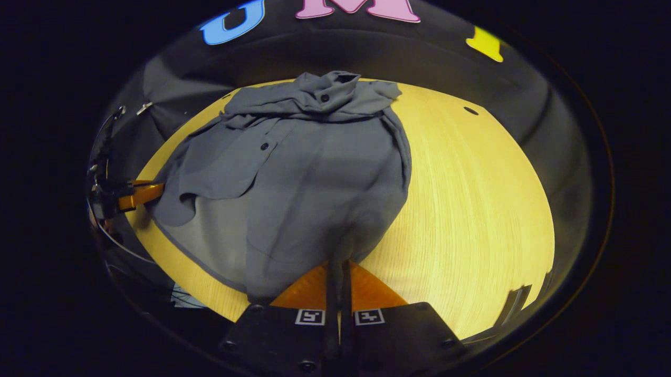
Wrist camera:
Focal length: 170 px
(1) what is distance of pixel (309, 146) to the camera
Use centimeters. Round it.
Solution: 24 cm
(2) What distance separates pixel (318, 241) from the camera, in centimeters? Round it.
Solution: 15 cm
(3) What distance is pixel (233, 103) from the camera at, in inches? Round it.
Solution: 12 in
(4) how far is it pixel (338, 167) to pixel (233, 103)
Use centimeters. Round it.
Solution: 33 cm
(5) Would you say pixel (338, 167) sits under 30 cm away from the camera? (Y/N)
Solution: Y
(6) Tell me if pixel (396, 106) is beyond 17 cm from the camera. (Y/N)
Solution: Y
